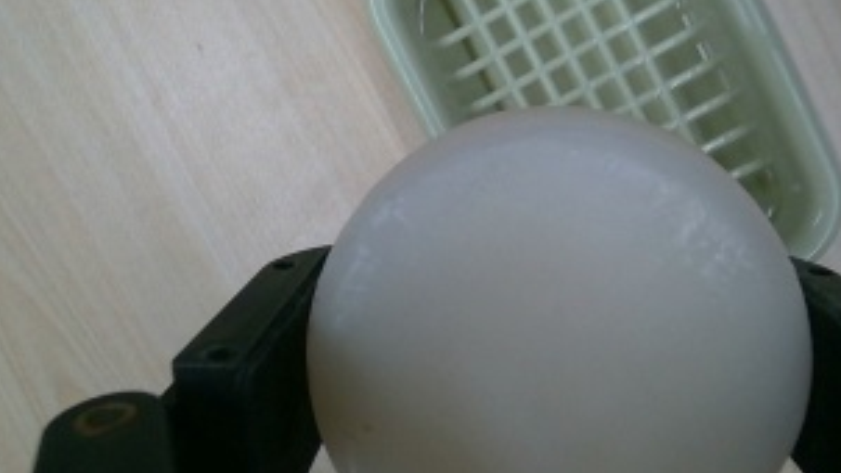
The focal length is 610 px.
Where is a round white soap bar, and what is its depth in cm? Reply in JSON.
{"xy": [561, 329], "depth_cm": 7.2}
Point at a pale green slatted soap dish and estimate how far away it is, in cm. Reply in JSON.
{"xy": [583, 6], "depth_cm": 16.1}
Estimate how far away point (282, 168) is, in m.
0.188
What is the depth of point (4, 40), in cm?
19.1
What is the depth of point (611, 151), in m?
0.072
